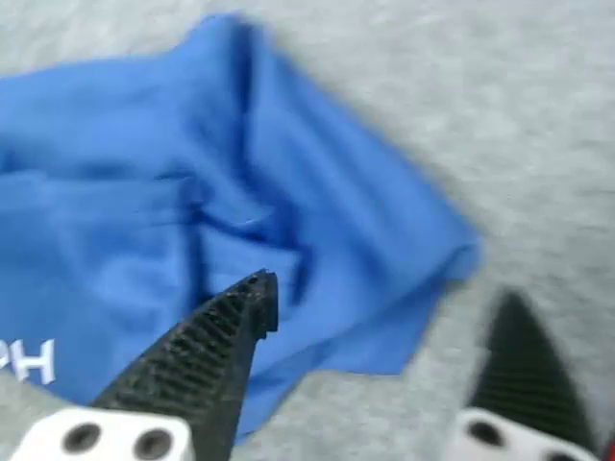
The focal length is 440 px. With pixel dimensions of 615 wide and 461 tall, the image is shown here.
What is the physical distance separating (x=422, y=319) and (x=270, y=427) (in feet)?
0.281

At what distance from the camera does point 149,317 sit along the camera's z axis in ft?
0.654

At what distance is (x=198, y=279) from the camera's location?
0.199 m

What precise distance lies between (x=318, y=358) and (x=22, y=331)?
0.140 meters

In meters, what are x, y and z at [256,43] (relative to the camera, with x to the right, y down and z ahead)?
(-0.021, -0.081, 0.196)

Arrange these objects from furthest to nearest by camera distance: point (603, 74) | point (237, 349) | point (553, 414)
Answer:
point (603, 74)
point (237, 349)
point (553, 414)

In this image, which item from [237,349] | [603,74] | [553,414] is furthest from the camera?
[603,74]

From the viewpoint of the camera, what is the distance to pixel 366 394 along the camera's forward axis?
198 mm

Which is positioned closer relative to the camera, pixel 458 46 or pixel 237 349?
pixel 237 349

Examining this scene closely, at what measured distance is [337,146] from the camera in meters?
0.194

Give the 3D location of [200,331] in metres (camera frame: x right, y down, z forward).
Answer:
(-0.024, 0.025, 0.103)

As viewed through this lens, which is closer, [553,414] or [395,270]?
[553,414]

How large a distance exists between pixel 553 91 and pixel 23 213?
0.796 feet

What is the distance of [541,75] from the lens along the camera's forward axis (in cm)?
18.8

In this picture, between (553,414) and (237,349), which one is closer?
(553,414)

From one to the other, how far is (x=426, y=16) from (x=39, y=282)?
0.699ft

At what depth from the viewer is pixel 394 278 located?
0.194 metres

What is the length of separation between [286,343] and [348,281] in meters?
0.039

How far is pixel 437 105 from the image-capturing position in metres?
0.191

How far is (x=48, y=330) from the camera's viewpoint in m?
0.206

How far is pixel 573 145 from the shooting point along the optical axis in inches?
7.40

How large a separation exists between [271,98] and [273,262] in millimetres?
74

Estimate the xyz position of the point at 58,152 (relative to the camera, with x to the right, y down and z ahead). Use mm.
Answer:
(-113, -34, 203)
